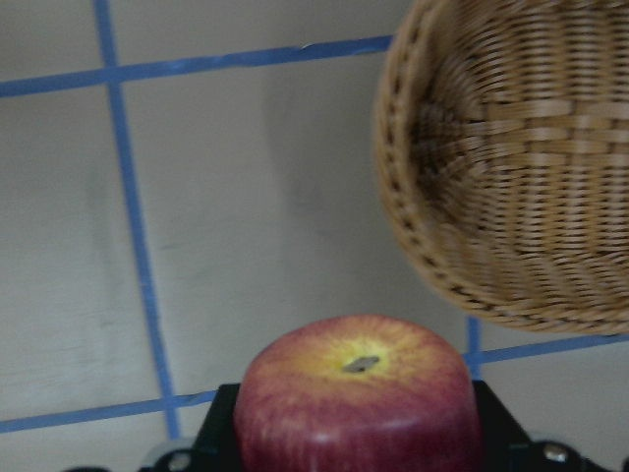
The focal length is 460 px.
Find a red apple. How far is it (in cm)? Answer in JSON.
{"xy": [355, 392], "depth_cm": 12.4}
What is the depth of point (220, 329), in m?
0.34
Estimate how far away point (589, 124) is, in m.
0.32
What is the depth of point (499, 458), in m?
0.10
